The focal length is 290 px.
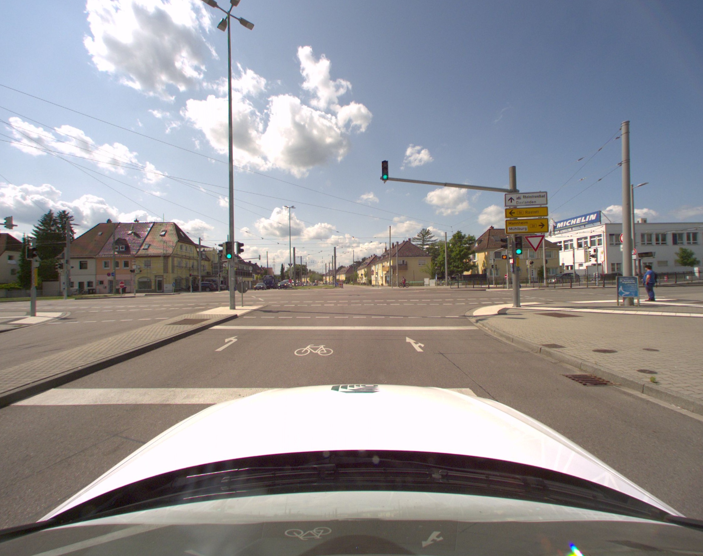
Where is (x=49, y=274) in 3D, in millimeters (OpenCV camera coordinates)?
(-55318, -591, 52538)

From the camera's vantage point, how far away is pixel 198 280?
157ft

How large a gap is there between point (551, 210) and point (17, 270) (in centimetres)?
7876

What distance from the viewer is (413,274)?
63312mm

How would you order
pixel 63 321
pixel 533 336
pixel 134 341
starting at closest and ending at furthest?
pixel 134 341
pixel 533 336
pixel 63 321

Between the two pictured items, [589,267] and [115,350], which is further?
[589,267]

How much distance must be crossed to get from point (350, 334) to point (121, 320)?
9.58m

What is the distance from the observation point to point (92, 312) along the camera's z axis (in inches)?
587

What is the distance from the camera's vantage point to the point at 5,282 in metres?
49.4

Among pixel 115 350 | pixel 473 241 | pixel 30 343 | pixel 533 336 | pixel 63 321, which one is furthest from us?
pixel 473 241

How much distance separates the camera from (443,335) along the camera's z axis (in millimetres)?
7622

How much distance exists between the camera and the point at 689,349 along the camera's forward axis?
516 centimetres

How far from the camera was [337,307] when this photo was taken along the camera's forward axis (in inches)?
547

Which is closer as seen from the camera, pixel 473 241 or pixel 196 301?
pixel 196 301

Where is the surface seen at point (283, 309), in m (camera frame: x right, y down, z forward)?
(-3.15, 1.46, 13.30)

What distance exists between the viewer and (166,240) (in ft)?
165

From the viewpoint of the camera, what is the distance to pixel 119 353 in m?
5.40

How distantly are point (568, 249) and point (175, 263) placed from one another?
75799 millimetres

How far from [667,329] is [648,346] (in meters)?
2.36

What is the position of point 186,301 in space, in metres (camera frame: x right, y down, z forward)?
(-11.28, 1.59, 19.65)

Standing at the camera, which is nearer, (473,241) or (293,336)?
(293,336)

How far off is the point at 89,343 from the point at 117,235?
5712cm

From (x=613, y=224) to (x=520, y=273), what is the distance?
19534 mm
